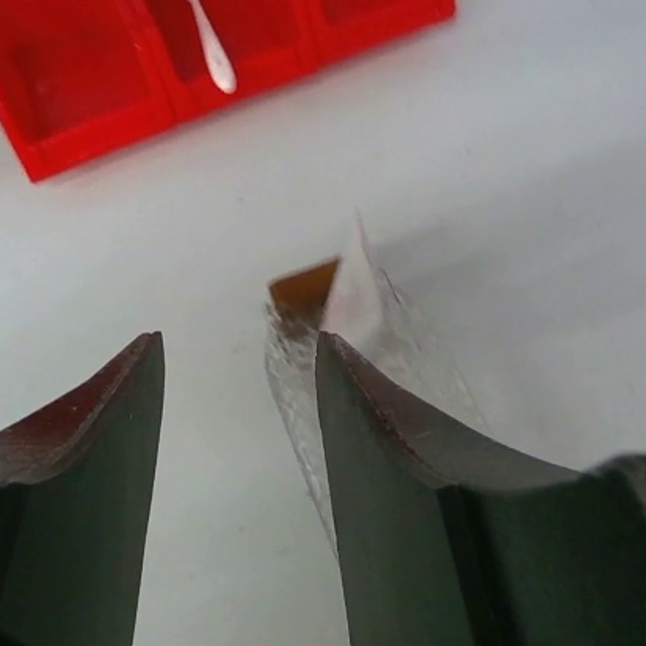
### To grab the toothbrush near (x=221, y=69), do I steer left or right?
left

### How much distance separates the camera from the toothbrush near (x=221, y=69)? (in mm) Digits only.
453

